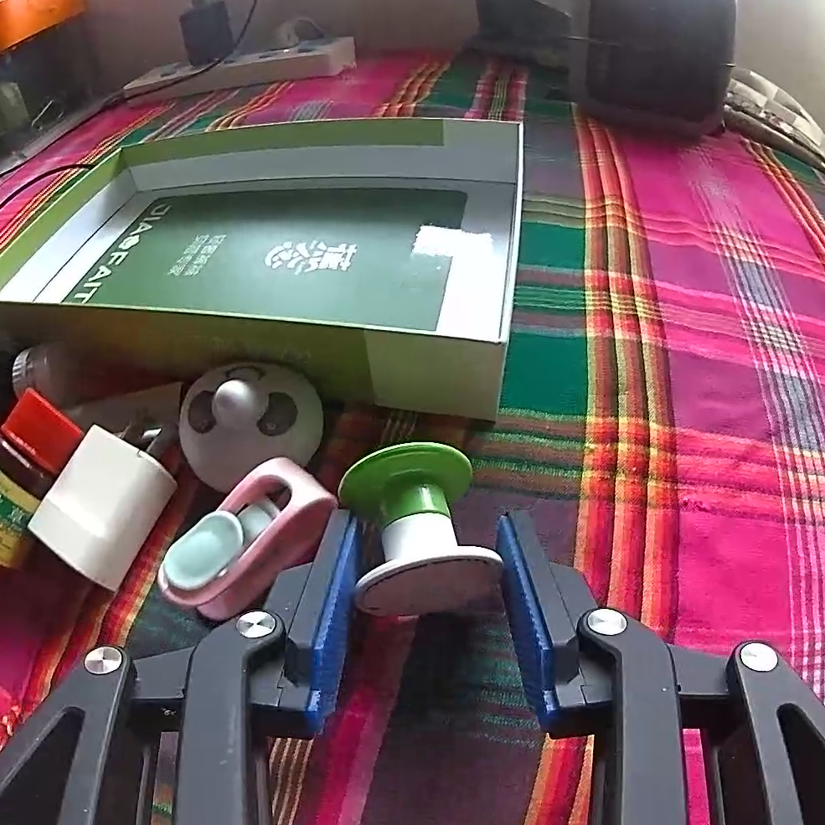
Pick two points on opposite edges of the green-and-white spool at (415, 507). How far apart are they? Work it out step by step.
Real span ≈ 4.0 cm
Opposite edges: (405, 443), (434, 613)
Span in pixels = sqrt((434 - 405)^2 + (613 - 443)^2) = 172 px
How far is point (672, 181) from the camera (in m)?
0.262
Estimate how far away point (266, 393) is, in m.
0.143
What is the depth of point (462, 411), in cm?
15.7
